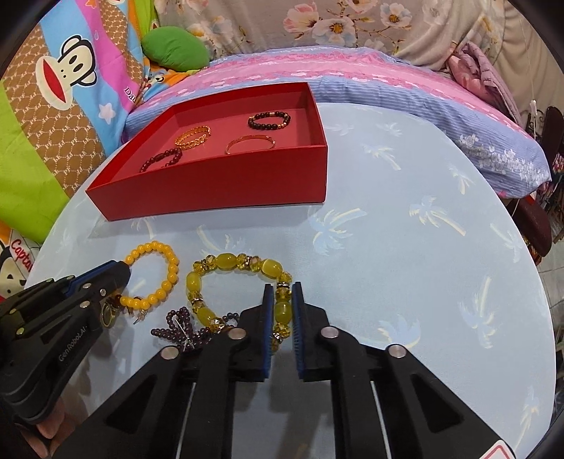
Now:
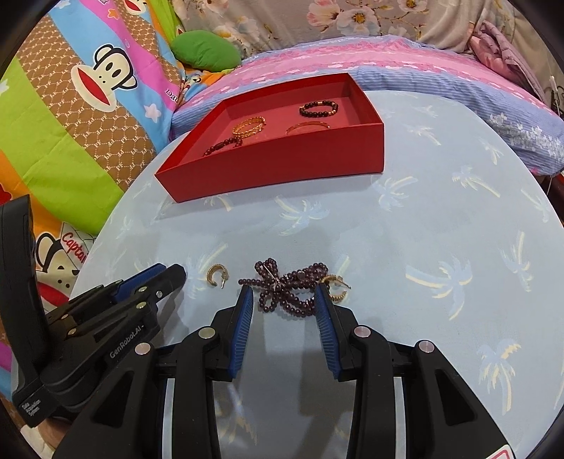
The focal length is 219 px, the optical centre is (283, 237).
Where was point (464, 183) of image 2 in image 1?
[424, 218]
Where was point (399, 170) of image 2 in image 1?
[345, 200]
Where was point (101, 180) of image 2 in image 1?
[48, 186]
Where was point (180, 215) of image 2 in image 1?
[110, 236]
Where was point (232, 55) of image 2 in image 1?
[201, 55]
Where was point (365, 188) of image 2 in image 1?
[300, 223]
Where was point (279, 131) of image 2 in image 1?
[220, 145]
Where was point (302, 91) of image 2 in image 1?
[256, 100]
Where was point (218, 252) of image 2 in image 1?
[136, 287]
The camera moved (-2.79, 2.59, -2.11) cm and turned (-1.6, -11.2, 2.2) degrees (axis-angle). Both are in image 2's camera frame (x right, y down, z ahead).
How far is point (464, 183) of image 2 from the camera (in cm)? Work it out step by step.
Match in image 1: (424, 218)
Lens distortion: too large to triangulate
Depth by eye: about 14.5 cm
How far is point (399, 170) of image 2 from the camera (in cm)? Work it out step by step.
Match in image 1: (345, 200)
Lens distortion: too large to triangulate
Depth by eye: about 17.6 cm
